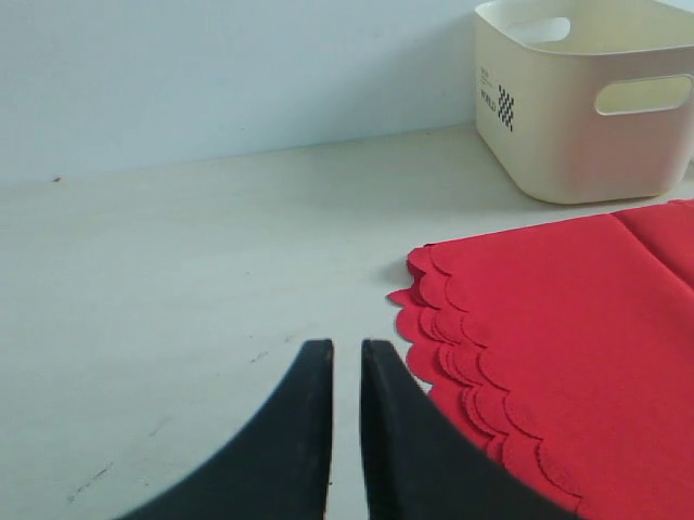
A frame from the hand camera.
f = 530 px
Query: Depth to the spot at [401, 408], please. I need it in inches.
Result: around 3.4 inches
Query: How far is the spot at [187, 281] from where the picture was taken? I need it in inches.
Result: around 18.4 inches
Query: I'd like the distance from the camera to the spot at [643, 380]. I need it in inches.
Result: around 12.7 inches
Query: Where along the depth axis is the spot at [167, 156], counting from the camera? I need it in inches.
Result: around 26.8 inches
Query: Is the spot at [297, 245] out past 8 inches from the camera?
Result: yep
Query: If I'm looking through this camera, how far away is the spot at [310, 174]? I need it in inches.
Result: around 24.6 inches
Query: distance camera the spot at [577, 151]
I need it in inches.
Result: around 19.3 inches
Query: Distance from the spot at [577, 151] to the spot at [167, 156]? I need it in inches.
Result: around 18.8 inches
